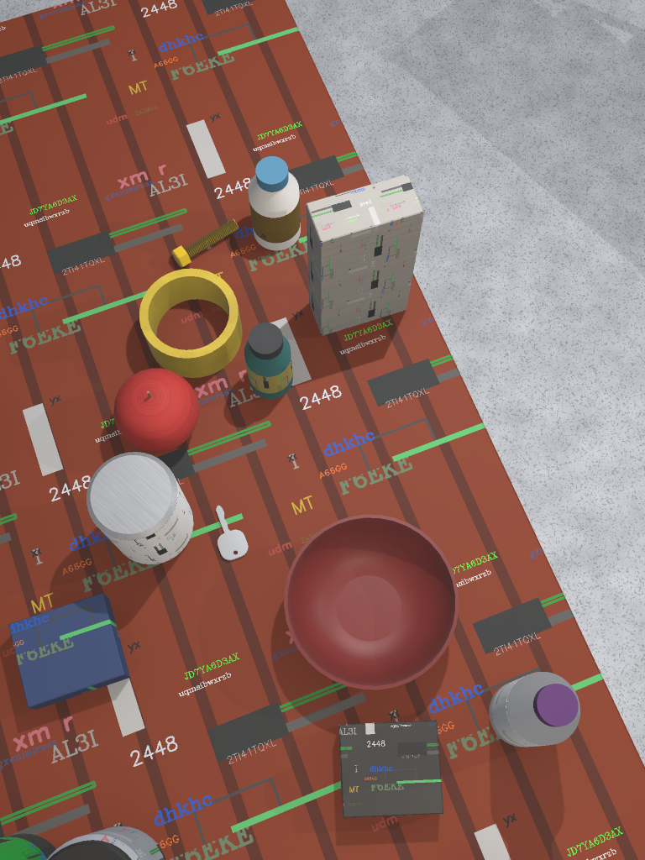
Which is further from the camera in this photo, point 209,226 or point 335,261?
point 209,226

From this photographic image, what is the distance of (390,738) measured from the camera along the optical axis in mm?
801

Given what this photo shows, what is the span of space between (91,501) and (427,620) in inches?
12.02

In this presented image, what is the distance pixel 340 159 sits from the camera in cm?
101.5

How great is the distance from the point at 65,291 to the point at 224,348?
186 millimetres

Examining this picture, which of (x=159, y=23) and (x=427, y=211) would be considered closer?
(x=159, y=23)

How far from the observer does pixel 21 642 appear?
0.83 meters

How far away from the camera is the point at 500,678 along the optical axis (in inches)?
33.25

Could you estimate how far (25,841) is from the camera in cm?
76.2

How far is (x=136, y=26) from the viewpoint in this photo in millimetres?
1071

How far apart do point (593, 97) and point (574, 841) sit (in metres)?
1.42

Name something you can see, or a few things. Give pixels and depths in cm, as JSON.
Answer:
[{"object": "can", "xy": [140, 507], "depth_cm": 78.1}, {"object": "bolt", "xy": [203, 243], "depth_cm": 96.8}]

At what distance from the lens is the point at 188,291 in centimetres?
94.6

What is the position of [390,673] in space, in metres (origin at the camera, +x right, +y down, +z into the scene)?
(0.057, 0.207, 0.822)

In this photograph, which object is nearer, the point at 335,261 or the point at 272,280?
the point at 335,261

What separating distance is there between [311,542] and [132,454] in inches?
6.65

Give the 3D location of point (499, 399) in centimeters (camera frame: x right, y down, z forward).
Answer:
(29.4, -5.1, 161.4)

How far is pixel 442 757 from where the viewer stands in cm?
82.4
